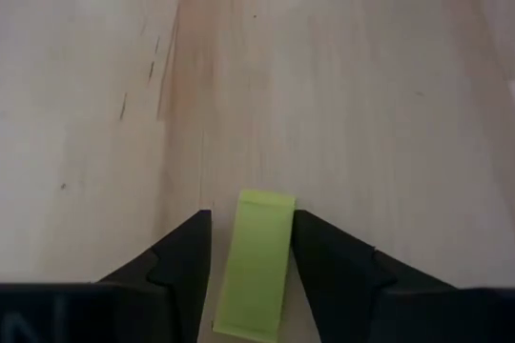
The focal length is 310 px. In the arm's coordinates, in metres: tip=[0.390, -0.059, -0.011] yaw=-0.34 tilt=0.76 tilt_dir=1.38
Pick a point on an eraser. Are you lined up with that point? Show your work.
Eraser: at (255, 262)
Spot straight below the gripper: (258, 228)
Gap right in the picture ≈ -0.002 m
Gap up in the picture ≈ -0.013 m
Picture right, in the arm's axes = (cos(yaw), sin(yaw)) = (cos(-0.34), sin(-0.34)) = (0.943, -0.333)
Picture up, in the arm's axes = (-sin(yaw), cos(yaw)) = (0.333, 0.943)
Move = gap right × picture right + gap up × picture up = -0.002 × (0.943, -0.333) + (-0.013) × (0.333, 0.943) = (-0.006, -0.012) m
Goal = tip + move = (0.390, -0.059) + (-0.006, -0.012) = (0.384, -0.071) m
Length of the move = √((-0.006)² + (-0.012)²) = 0.013 m
Lined up (within 0.02 m)? 0.013 < 0.02, so yes
